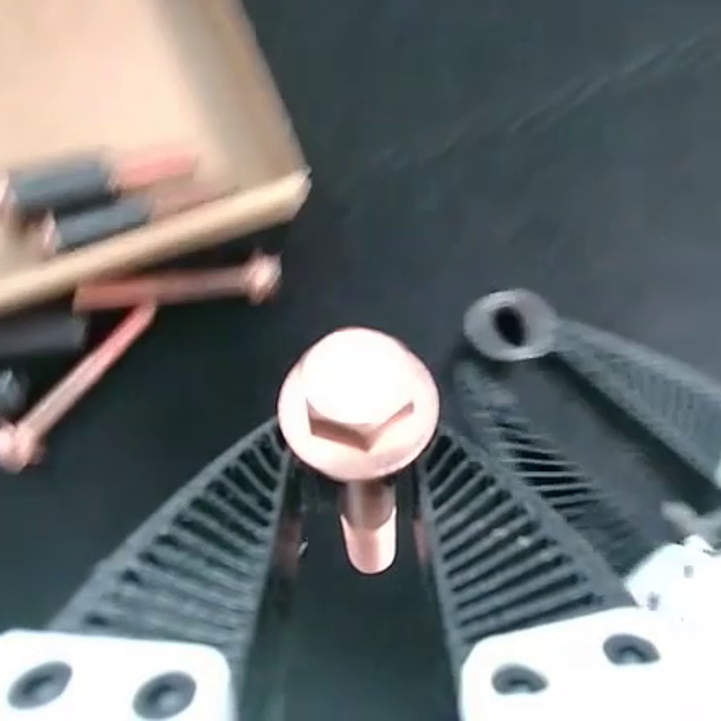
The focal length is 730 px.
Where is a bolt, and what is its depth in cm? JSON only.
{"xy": [358, 405], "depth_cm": 10.1}
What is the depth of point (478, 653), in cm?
7.5
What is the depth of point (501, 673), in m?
0.073
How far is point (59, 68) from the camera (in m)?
0.282
